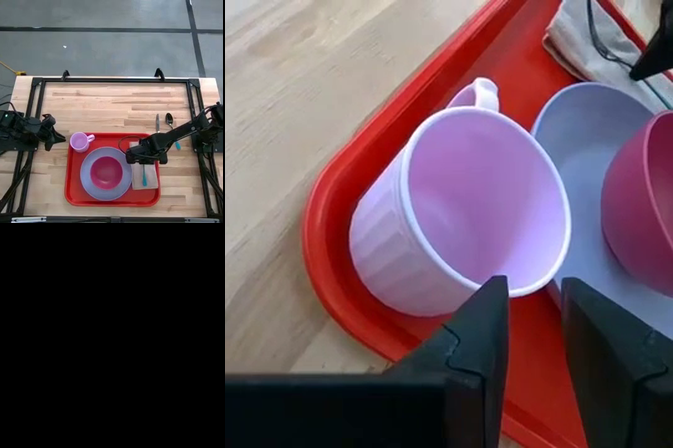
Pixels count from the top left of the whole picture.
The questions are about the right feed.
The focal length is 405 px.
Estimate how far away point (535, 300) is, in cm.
28.8
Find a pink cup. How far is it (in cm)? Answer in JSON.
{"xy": [465, 200], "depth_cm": 24.3}
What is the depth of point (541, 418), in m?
0.262
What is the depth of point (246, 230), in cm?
19.8
